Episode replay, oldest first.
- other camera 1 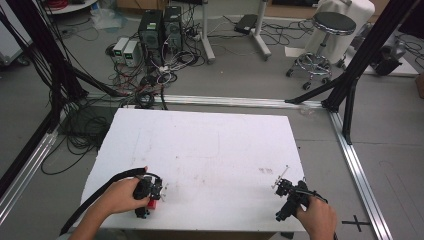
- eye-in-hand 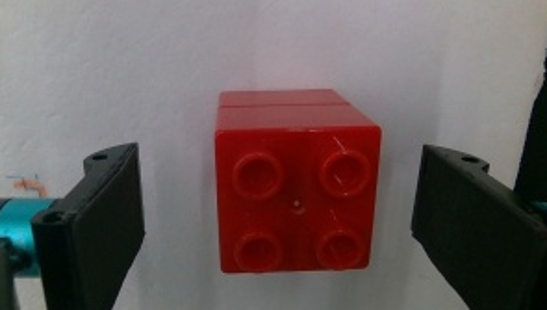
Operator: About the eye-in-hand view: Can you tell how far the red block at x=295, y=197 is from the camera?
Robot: about 7.6 cm
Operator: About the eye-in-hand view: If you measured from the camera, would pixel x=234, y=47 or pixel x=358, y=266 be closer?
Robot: pixel x=358, y=266
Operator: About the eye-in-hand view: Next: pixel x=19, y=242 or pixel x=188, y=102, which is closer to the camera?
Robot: pixel x=19, y=242
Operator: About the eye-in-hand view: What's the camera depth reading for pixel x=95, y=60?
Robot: about 10.6 cm
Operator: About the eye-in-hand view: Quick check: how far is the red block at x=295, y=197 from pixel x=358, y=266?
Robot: about 2.0 cm
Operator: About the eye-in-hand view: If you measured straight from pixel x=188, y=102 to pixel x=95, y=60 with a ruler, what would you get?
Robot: about 2.8 cm
